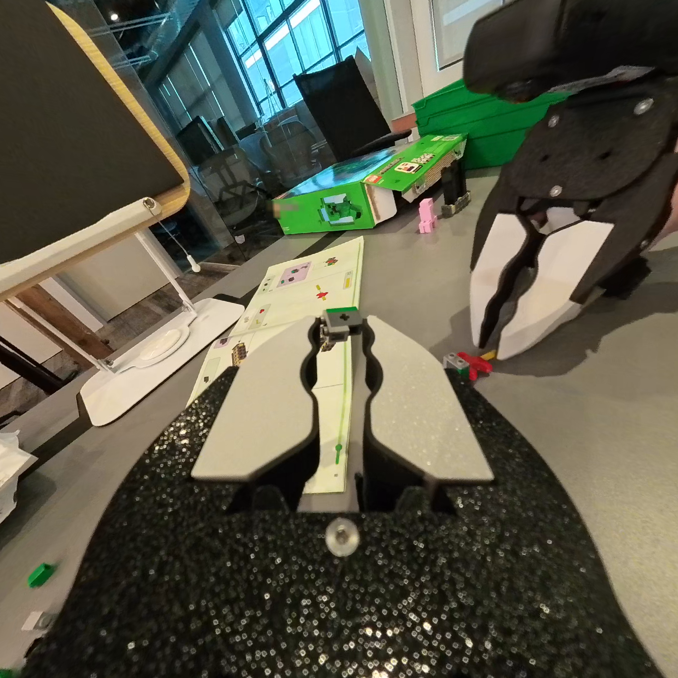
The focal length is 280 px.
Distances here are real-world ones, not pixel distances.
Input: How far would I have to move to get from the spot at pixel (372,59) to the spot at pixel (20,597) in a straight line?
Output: around 483.5 centimetres
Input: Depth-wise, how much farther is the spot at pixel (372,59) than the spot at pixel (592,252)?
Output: around 327.8 centimetres
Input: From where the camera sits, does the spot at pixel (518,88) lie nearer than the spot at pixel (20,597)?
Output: yes
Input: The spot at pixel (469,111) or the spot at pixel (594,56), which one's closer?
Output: the spot at pixel (594,56)
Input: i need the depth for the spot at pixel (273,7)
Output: around 409.6 centimetres
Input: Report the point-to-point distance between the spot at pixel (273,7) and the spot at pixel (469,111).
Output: around 581.9 centimetres
